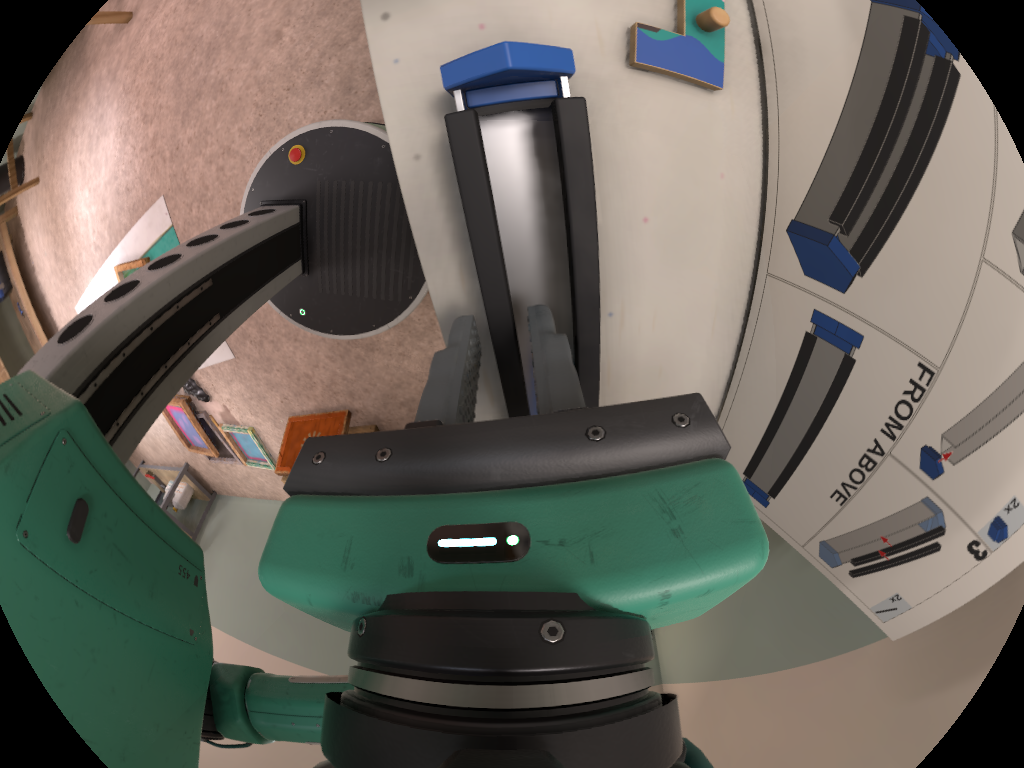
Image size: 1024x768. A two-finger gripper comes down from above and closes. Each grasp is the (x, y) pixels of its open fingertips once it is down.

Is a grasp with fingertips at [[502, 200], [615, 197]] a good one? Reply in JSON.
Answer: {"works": false, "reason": "finger_hits_object"}

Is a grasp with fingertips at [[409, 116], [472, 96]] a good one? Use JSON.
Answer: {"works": false, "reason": "finger_hits_object"}

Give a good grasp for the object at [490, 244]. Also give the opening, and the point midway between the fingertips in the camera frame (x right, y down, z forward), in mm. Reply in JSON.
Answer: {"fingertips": [[458, 249], [527, 242]], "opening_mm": 35, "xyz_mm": [-10, -69, 158]}

